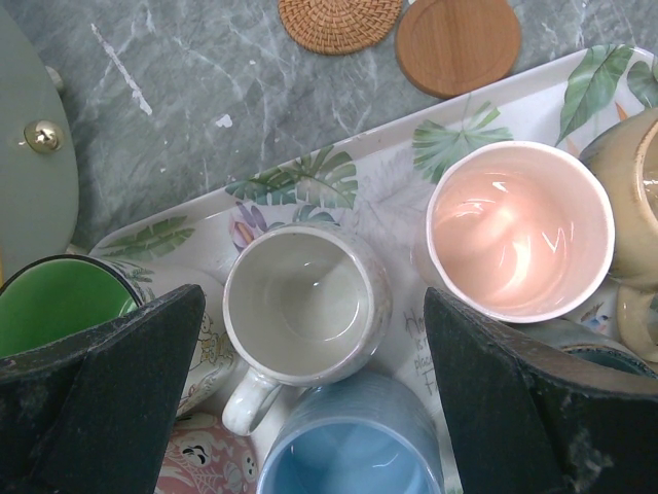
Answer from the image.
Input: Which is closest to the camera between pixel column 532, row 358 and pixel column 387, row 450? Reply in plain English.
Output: For pixel column 532, row 358 versus pixel column 387, row 450, closer to the camera is pixel column 532, row 358.
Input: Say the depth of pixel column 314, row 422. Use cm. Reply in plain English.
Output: The z-distance from the camera to pixel column 314, row 422 is 19.6 centimeters.
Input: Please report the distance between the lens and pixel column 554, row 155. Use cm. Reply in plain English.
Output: The distance between the lens and pixel column 554, row 155 is 19.4 centimeters.
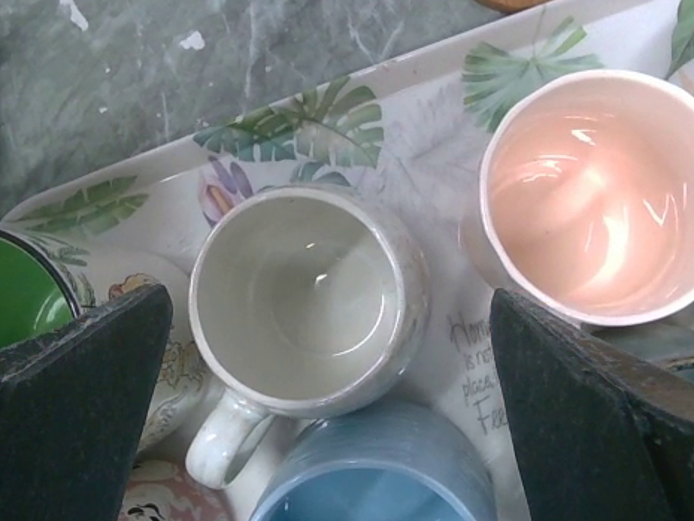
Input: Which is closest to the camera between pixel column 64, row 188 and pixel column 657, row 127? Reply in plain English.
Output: For pixel column 64, row 188 versus pixel column 657, row 127, closer to the camera is pixel column 657, row 127.
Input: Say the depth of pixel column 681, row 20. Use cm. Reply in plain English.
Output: The z-distance from the camera to pixel column 681, row 20 is 28.5 centimeters.
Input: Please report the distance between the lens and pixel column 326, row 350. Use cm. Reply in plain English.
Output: The distance between the lens and pixel column 326, row 350 is 28.3 centimeters.
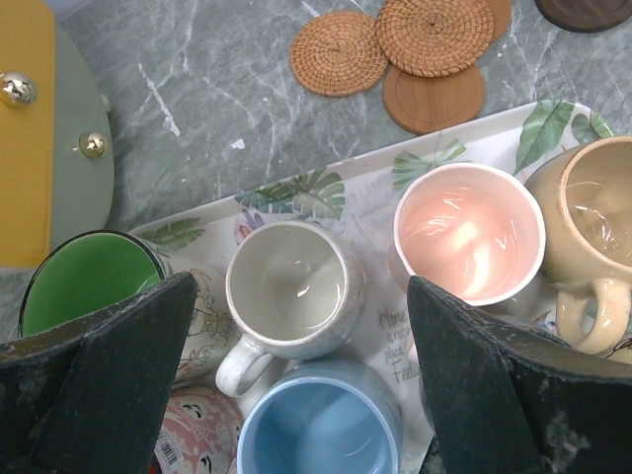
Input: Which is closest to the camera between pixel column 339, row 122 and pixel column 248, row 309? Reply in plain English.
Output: For pixel column 339, row 122 versus pixel column 248, row 309, closer to the camera is pixel column 248, row 309.
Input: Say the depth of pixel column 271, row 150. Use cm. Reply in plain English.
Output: The z-distance from the camera to pixel column 271, row 150 is 36.7 centimeters.
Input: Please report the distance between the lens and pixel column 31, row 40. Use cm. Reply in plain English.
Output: The distance between the lens and pixel column 31, row 40 is 28.4 centimeters.
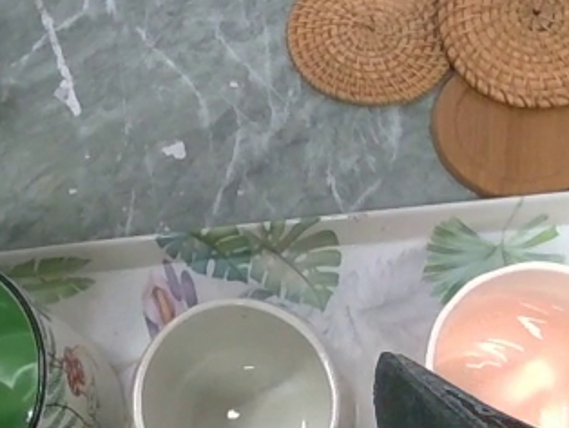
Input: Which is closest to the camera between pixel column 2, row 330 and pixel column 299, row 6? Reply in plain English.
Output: For pixel column 2, row 330 versus pixel column 299, row 6, closer to the camera is pixel column 2, row 330.
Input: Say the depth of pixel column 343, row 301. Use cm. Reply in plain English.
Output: The z-distance from the camera to pixel column 343, row 301 is 36.5 centimeters.
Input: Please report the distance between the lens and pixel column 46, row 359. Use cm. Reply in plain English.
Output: The distance between the lens and pixel column 46, row 359 is 24.4 centimeters.
